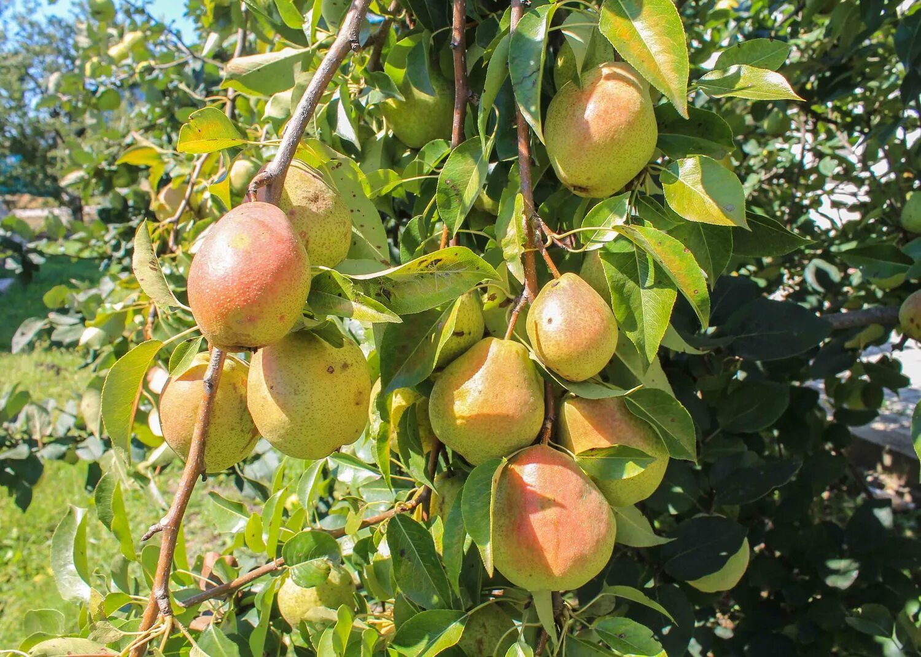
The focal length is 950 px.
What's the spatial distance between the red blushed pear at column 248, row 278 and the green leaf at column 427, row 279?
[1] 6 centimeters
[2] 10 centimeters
[2]
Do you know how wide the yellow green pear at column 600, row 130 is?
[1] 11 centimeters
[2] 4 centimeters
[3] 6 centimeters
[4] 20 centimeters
[3]
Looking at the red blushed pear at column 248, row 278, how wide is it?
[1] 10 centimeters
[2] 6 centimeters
[2]
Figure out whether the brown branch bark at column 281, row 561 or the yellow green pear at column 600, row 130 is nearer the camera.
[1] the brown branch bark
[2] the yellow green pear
[2]
